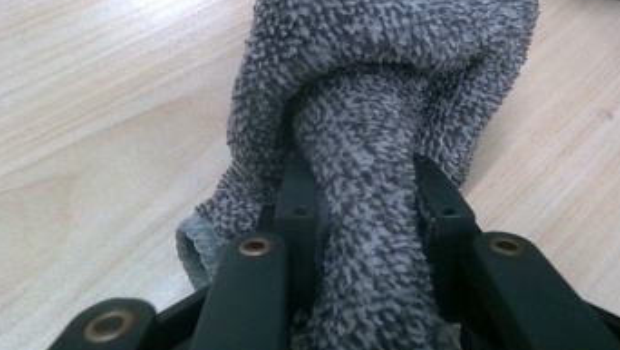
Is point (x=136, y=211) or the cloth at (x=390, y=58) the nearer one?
cloth at (x=390, y=58)

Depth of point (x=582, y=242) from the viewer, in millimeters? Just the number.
128

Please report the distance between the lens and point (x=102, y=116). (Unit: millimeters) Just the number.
137

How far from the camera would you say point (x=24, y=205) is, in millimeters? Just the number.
122

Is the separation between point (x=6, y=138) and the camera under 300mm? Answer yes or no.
Yes

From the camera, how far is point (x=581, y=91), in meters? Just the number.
0.156

